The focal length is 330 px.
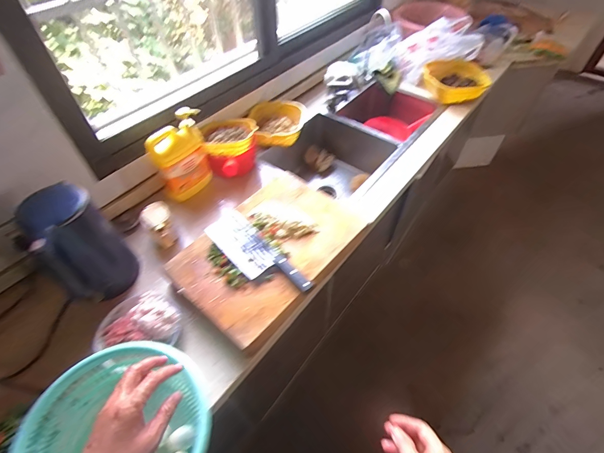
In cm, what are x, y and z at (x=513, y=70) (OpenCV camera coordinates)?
(99.1, -73.1, 154.2)

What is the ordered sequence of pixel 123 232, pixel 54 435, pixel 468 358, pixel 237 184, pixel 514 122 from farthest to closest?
1. pixel 514 122
2. pixel 468 358
3. pixel 237 184
4. pixel 123 232
5. pixel 54 435

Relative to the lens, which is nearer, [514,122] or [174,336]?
[174,336]

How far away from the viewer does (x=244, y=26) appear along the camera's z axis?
124.8cm

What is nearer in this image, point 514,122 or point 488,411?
point 488,411

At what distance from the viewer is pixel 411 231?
173.8 cm

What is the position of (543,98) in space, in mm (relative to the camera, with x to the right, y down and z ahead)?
(1332, -705, 1819)

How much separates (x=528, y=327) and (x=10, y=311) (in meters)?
1.846

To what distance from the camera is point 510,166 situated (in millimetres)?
2253

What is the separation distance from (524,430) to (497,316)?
1.432ft

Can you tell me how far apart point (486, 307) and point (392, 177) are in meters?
0.897

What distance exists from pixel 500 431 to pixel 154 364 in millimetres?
1439

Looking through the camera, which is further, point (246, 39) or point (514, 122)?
point (514, 122)

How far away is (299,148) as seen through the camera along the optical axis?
4.182 feet

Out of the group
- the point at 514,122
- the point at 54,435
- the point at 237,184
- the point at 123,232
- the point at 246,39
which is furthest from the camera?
the point at 514,122

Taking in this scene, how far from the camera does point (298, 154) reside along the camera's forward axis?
4.223 ft

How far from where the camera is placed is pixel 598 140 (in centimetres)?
204.1

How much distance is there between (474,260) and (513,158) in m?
1.025

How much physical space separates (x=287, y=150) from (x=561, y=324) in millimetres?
1430

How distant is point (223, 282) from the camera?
74.9cm

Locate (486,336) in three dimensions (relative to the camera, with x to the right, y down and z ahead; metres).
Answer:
(0.812, 0.485, 1.453)

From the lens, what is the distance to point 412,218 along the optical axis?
1.785m

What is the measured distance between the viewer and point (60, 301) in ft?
2.746
